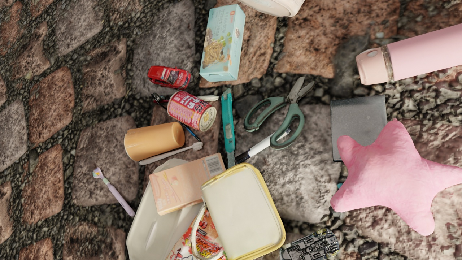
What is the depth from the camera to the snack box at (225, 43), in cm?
76.6
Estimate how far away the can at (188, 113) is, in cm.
74.1
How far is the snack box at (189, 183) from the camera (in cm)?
68.5
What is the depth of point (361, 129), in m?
0.59
